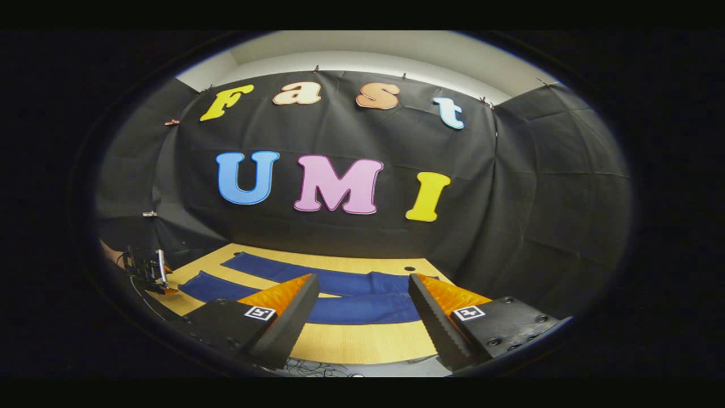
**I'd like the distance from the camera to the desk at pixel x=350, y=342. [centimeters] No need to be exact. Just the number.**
33

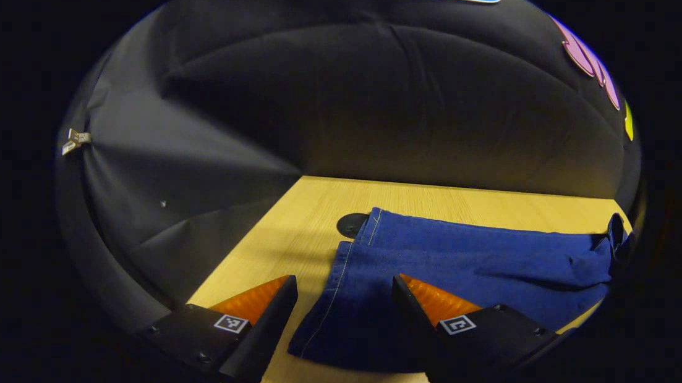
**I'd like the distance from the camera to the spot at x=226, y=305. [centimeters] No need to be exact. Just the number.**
8

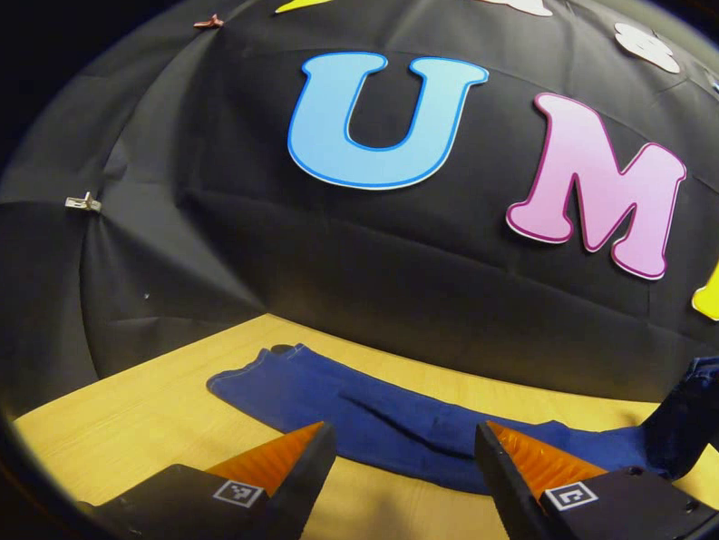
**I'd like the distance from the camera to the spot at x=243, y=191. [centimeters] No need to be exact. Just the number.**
58

